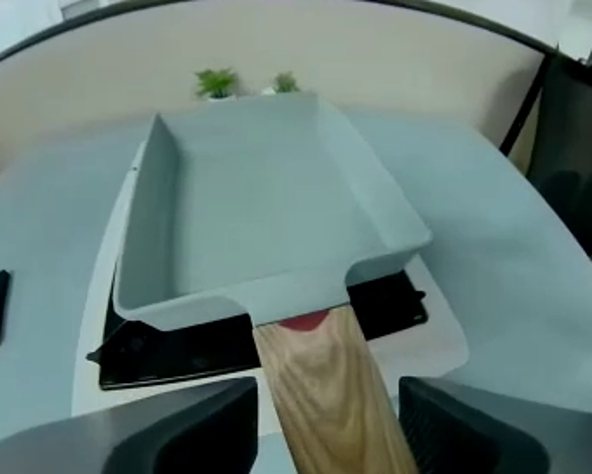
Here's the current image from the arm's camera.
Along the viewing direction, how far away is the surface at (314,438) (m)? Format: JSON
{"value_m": 0.066}
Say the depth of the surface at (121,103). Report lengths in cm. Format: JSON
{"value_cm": 55.9}
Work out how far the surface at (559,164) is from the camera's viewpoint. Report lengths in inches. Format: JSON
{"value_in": 20.0}
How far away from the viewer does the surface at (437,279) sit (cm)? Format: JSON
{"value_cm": 27.3}
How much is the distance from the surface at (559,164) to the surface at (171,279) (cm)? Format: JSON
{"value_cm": 90.1}
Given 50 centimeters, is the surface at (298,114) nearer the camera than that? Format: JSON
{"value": true}
